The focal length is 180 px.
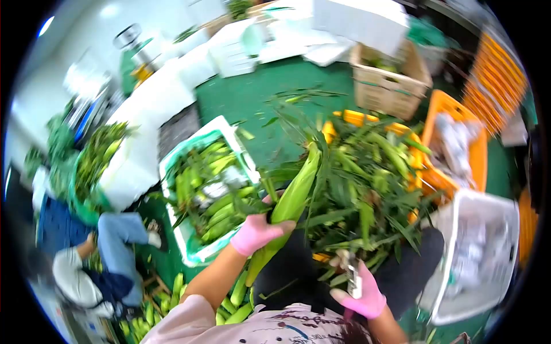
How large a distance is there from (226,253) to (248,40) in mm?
2074

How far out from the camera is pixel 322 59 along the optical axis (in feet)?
3.903

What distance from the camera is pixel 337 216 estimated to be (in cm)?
50.9

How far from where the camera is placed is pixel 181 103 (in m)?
1.468

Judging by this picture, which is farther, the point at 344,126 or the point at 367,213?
the point at 344,126

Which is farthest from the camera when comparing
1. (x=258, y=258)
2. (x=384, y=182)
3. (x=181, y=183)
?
(x=181, y=183)

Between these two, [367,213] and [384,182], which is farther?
[384,182]

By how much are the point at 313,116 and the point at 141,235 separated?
134.6 cm

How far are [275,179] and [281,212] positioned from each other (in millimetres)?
71

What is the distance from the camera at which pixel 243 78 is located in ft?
5.146

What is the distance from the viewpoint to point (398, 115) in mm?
863

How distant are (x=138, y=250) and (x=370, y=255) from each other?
1.526m

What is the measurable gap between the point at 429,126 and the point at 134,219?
1.658 m

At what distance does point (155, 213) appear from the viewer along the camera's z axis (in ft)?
3.854

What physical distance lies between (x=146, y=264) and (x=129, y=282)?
1.332 ft

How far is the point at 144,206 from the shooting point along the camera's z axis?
1.229 metres

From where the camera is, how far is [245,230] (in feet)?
1.073

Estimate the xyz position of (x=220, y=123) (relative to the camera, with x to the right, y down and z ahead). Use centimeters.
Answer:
(-26.5, -23.2, 84.4)

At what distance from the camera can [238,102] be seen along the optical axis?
56.15 inches

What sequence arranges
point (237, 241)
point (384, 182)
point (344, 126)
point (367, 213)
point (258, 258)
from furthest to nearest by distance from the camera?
point (344, 126) → point (384, 182) → point (367, 213) → point (258, 258) → point (237, 241)

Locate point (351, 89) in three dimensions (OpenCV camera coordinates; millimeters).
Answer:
(620, -636, 1200)

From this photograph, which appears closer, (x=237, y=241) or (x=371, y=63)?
(x=237, y=241)

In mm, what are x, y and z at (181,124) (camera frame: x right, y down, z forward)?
(-734, -362, 1254)
